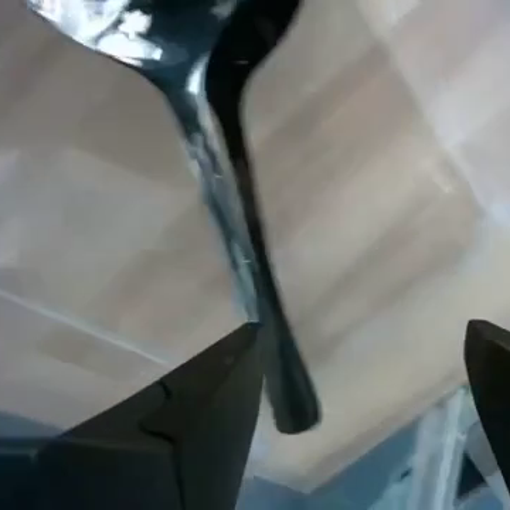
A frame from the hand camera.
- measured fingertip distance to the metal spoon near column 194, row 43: 7.6 centimetres
